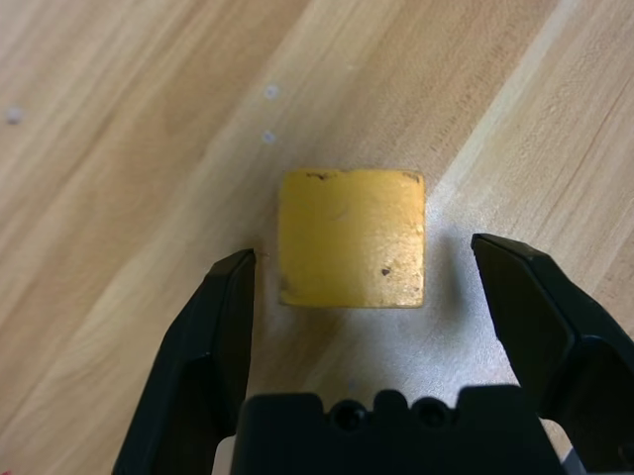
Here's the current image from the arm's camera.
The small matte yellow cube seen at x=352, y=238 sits 11.8 cm from the camera.
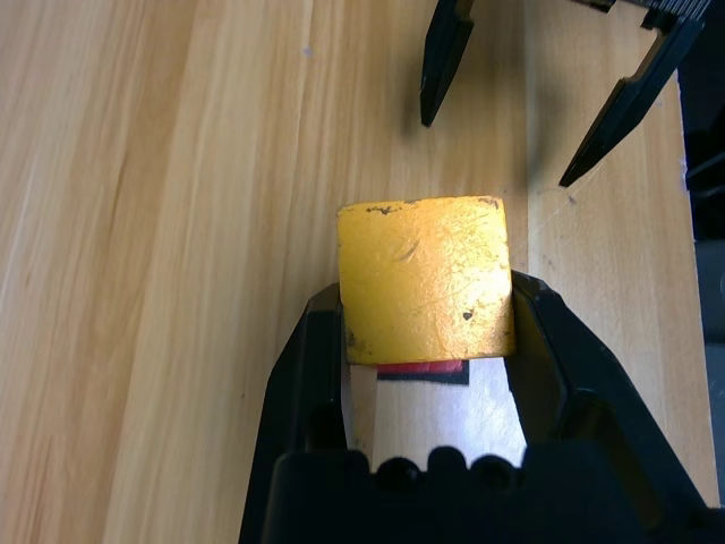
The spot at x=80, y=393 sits 24.3 cm from the camera.
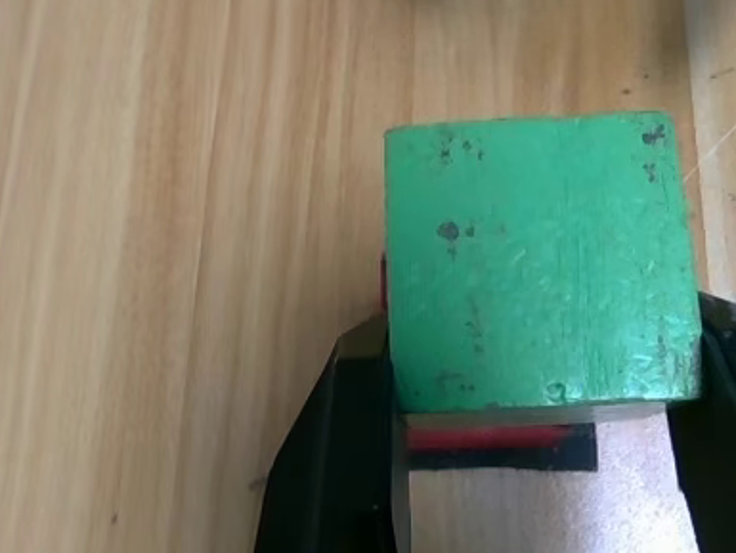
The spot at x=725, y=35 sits 21.9 cm from the camera.
